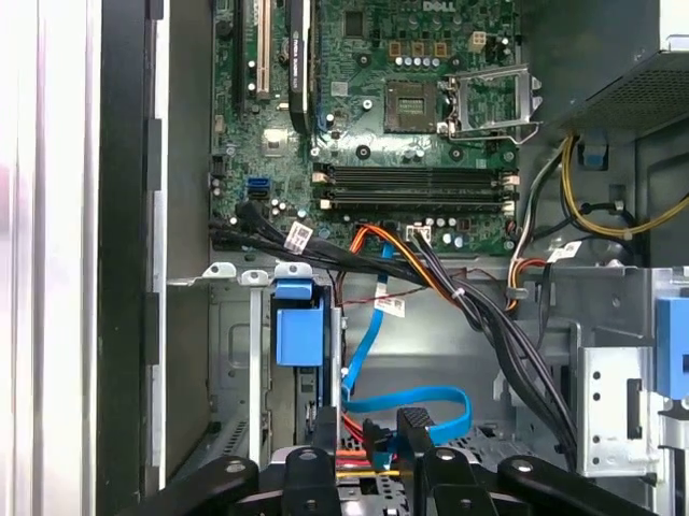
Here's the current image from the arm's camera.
What's the distance to the small square chip at <410, 101> from the camera position, in millimeters?
=> 342mm
Can the hand, opened 30mm, get around the small square chip at <410, 101>?
=> No
